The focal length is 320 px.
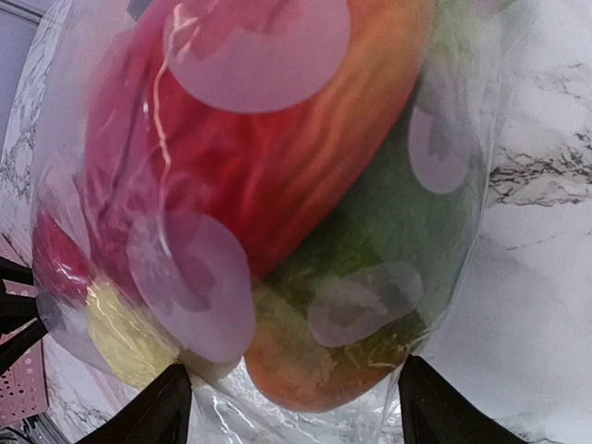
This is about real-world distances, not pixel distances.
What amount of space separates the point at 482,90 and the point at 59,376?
43.4 cm

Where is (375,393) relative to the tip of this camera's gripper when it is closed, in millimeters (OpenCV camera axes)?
(35, 23, 25)

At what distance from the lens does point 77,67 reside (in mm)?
280

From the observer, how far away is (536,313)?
0.093 m

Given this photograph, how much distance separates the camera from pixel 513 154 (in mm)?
101

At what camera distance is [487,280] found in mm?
104

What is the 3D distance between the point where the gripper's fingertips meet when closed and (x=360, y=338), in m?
0.025

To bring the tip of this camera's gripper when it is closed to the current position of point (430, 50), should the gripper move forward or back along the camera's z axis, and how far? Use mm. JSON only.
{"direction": "forward", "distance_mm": 18}

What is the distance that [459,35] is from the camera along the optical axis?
111mm

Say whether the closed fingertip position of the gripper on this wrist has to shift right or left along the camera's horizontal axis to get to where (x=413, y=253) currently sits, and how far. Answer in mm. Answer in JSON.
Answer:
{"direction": "right", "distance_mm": 43}

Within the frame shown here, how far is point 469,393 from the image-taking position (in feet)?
0.333

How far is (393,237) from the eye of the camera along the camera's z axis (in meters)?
0.107

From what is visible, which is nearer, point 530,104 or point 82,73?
point 530,104

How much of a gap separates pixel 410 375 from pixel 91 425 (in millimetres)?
320

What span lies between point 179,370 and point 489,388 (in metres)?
0.117

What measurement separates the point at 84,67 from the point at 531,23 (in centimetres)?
37.9

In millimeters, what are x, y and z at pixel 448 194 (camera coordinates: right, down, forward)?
(60, -9, 109)

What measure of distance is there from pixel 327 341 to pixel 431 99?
98 millimetres

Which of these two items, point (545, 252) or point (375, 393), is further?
point (375, 393)

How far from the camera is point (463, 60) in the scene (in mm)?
111

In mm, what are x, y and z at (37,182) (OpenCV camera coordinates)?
(-303, -44, 299)

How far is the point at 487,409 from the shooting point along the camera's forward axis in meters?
0.097

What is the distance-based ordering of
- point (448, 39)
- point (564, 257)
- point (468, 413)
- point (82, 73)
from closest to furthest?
point (468, 413) < point (564, 257) < point (448, 39) < point (82, 73)

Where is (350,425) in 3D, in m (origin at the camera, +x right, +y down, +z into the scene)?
(0.028, 0.094, 0.123)

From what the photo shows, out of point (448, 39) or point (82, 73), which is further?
point (82, 73)

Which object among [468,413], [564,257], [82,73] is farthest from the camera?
[82,73]
